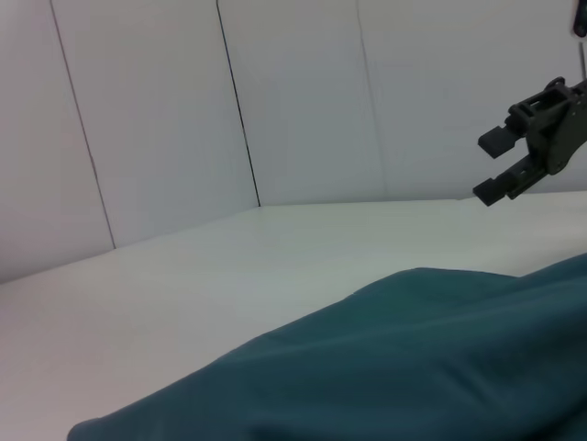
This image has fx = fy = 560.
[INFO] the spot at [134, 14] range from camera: 1.20 m
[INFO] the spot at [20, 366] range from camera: 0.55 m
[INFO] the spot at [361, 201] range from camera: 1.16 m
